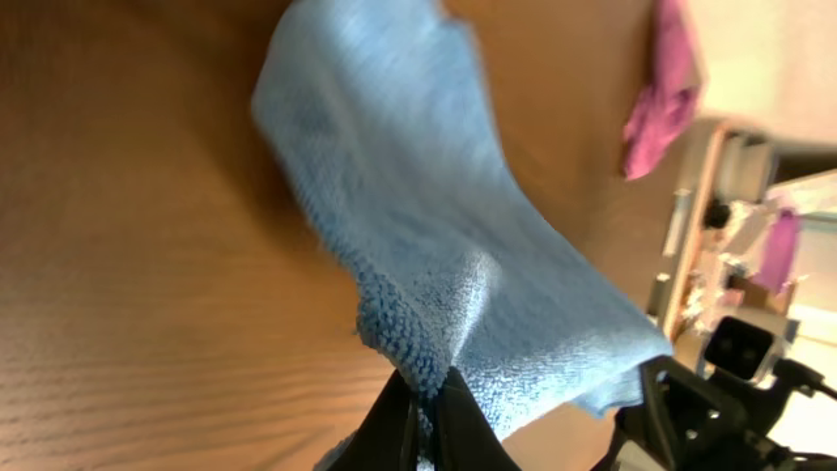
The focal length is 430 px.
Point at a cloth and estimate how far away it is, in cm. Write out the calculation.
Position in the image: (667, 102)
Edge pixels: (645, 174), (683, 24)
Size in pixels = sqrt((683 - 645)^2 + (174 - 24)^2) = 155 px
Actual size: about 19.4 cm
Distance from the camera = focal length * actual size / size in pixels = 430 * 19.4 / 155 = 53.8 cm
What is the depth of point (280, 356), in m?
0.23
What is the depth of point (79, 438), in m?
0.16
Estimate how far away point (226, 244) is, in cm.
19.2
